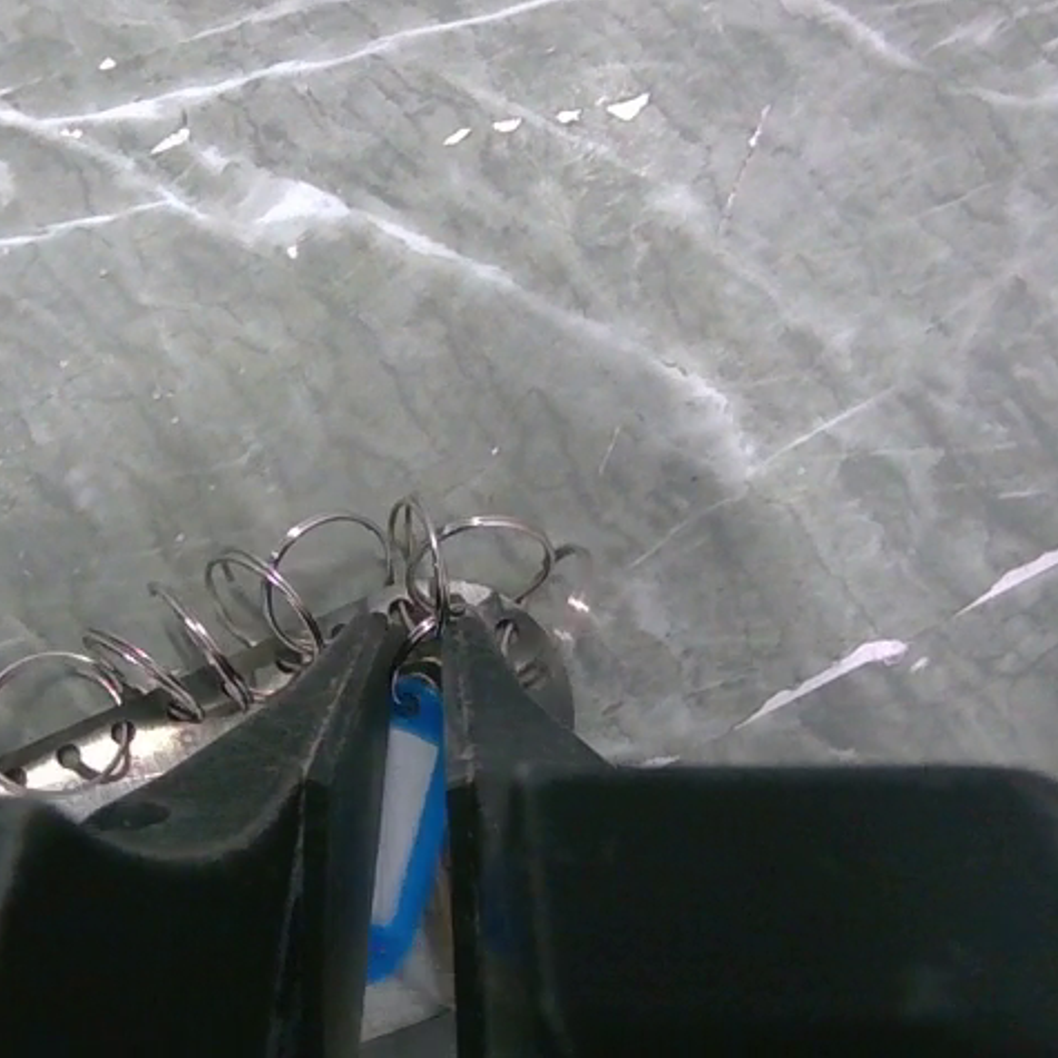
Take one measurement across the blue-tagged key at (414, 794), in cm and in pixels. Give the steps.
Actual span: about 4.4 cm
Edge pixels: (399, 963), (426, 677)
Span in pixels = sqrt((426 - 399)^2 + (963 - 677)^2) = 287 px
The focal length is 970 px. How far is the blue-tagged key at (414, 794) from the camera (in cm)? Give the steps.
Distance = focal length * actual span / span in pixels = 970 * 4.4 / 287 = 14.9 cm
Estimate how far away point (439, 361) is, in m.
0.165
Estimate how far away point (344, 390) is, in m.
0.165
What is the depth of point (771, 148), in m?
0.165
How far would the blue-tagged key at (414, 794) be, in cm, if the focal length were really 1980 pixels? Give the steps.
Distance = focal length * actual span / span in pixels = 1980 * 4.4 / 287 = 30.4 cm
